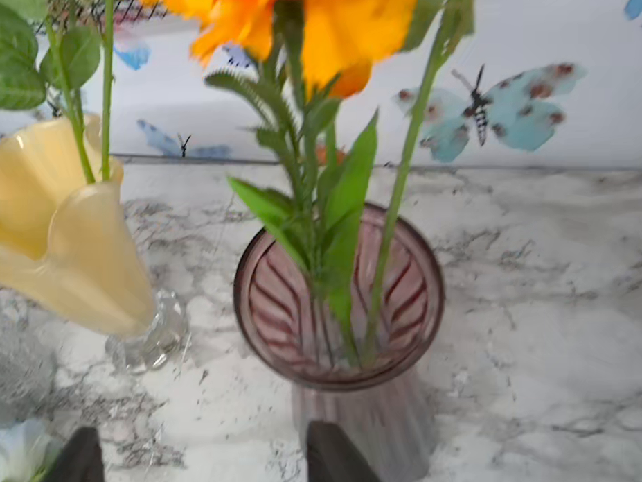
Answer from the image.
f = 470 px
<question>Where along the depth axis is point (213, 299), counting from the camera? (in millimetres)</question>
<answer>487 millimetres</answer>
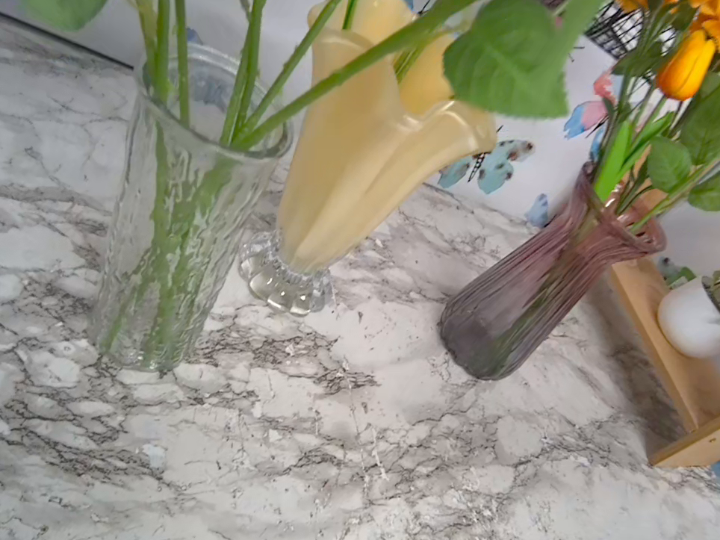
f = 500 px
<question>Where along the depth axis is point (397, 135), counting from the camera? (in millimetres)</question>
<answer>311 millimetres</answer>
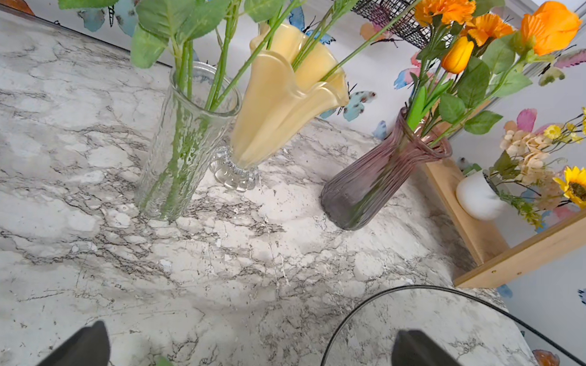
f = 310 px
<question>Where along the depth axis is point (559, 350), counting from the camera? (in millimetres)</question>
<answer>703 millimetres</answer>
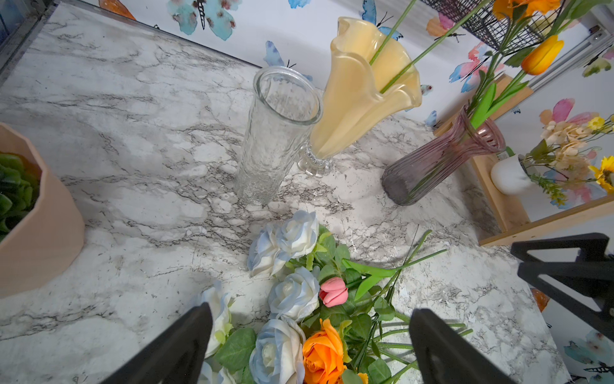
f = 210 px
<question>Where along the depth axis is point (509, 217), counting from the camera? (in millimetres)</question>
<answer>545 millimetres</answer>
